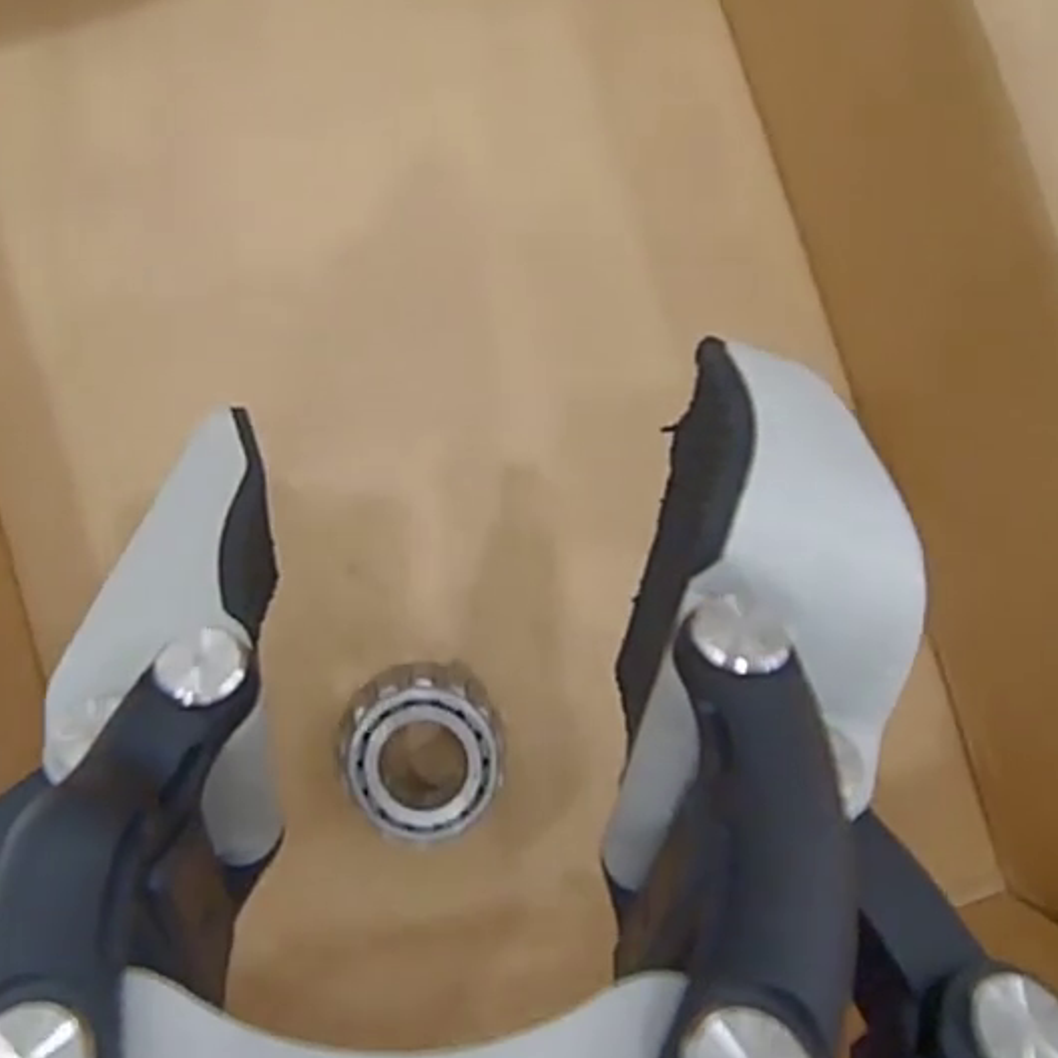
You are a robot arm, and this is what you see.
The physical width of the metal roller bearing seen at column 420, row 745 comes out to 3.4 cm.
